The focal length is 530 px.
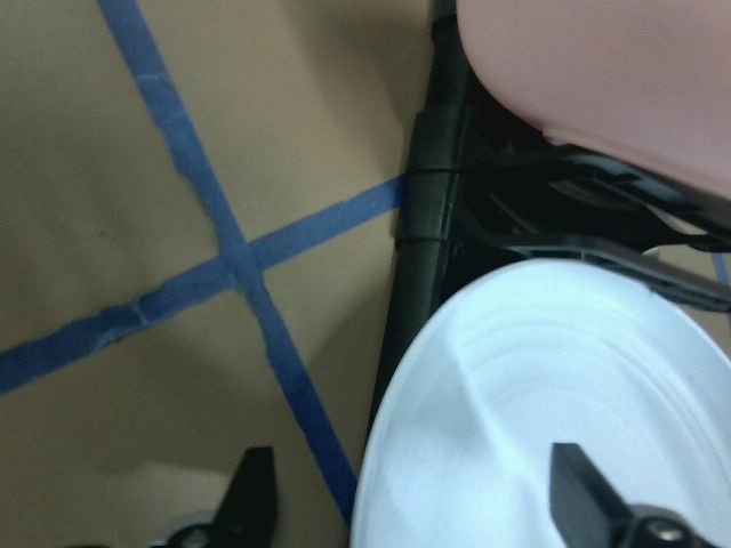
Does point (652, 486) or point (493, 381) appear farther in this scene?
point (652, 486)

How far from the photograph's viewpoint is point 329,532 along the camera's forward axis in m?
0.175

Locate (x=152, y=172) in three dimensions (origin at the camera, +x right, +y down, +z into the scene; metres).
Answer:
(-0.061, -0.029, 0.149)

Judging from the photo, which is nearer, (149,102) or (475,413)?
(149,102)

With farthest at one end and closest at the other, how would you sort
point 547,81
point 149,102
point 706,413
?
point 706,413
point 149,102
point 547,81

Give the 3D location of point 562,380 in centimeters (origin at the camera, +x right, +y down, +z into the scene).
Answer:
(7.3, 3.9, 20.0)

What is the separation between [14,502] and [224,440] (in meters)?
0.054

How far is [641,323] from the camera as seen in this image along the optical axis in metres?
0.205

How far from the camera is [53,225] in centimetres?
13.7

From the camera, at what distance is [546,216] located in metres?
0.183

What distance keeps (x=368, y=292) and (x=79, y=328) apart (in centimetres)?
8.8

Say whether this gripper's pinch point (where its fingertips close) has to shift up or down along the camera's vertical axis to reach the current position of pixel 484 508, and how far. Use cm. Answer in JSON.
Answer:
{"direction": "down", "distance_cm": 2.2}

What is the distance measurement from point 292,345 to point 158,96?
0.273 feet

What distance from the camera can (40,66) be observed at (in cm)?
13.6

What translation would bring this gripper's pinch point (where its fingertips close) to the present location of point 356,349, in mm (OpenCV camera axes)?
(-16, -32, 20)

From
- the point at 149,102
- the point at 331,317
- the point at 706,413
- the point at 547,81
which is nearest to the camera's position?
the point at 547,81

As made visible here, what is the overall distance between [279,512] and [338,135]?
12.3 centimetres

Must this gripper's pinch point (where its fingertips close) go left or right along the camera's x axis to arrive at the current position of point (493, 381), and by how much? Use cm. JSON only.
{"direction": "right", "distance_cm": 3.1}

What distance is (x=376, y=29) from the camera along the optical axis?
18.3 centimetres

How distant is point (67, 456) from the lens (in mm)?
139

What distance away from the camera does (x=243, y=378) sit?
162mm

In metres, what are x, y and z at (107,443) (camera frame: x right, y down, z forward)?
(-0.071, 0.045, 0.143)

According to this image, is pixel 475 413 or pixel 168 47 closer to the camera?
pixel 168 47

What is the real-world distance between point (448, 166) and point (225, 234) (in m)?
0.074

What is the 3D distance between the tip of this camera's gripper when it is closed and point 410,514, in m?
0.016

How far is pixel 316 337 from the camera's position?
6.81 inches

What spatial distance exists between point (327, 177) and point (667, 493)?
0.187 meters
